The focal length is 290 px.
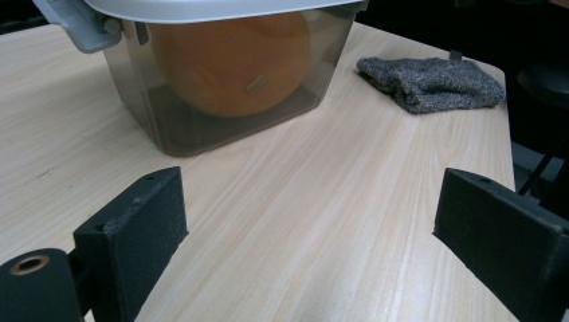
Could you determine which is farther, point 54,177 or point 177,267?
point 54,177

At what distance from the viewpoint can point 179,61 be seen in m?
0.189

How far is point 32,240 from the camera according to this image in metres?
0.184

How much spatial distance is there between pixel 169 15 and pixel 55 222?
156mm

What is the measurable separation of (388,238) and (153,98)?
7.93 inches

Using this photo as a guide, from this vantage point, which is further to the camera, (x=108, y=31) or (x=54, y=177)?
(x=54, y=177)

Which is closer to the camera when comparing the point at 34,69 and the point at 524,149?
the point at 34,69

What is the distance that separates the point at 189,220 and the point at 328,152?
0.472 ft

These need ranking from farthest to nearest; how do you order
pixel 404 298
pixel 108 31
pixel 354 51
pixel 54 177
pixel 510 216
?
pixel 354 51, pixel 54 177, pixel 404 298, pixel 108 31, pixel 510 216

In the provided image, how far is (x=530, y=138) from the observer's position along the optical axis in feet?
3.634

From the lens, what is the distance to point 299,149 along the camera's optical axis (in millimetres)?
283

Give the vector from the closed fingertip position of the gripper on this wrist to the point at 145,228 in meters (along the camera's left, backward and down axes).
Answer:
(0.044, 0.042, 0.009)

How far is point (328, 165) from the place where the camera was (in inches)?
10.69

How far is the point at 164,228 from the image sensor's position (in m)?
0.082

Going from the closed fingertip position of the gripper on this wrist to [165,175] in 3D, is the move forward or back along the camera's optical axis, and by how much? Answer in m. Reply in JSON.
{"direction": "back", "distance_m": 0.026}

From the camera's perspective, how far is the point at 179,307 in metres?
0.167

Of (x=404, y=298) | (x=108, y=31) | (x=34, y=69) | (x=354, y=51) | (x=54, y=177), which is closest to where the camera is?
(x=108, y=31)

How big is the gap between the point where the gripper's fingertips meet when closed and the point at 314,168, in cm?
15.5

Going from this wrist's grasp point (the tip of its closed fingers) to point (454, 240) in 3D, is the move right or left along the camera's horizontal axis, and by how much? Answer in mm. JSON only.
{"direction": "right", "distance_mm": 43}

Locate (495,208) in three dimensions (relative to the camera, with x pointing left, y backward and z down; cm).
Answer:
(-5.4, -7.4, 1.2)

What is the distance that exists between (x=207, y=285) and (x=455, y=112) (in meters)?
0.364

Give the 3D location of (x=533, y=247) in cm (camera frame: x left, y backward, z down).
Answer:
(-5.6, -6.5, 1.9)

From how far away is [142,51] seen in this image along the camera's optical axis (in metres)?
0.175

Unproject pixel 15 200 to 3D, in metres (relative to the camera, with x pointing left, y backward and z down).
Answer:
(0.188, -0.202, 0.028)

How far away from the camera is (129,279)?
0.065 m

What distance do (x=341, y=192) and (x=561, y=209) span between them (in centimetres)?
43.8

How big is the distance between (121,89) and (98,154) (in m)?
0.064
